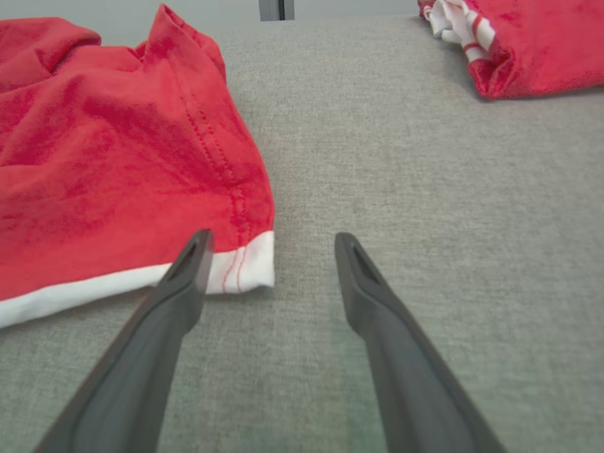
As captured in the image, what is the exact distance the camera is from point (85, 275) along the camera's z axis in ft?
0.36

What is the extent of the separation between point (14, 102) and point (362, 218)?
167 millimetres

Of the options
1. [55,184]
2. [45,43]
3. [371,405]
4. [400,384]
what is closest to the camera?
[400,384]

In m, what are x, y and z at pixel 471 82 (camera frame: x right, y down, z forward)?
(0.104, -0.089, 0.194)

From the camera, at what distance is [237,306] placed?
10.9cm

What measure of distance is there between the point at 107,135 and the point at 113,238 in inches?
1.79

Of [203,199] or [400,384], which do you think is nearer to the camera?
[400,384]

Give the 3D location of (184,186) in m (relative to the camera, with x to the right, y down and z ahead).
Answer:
(-0.048, -0.017, 0.123)

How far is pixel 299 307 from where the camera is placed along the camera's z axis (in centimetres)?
10.9

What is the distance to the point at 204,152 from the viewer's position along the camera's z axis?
114mm

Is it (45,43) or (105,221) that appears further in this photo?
(45,43)

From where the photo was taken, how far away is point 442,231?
12.7 centimetres

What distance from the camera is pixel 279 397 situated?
0.307 ft

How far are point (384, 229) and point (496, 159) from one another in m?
0.07

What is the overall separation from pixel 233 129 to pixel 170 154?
1.12 inches

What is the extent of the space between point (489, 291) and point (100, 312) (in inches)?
5.61

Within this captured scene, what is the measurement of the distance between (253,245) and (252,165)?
3.1 centimetres

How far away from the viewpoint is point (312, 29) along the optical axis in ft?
0.90

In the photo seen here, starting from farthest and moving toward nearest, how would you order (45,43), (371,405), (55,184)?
(45,43) → (55,184) → (371,405)

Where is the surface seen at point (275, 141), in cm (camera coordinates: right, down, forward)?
(-1.4, -4.5, 16.1)

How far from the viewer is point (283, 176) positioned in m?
0.15

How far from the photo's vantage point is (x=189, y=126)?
114mm
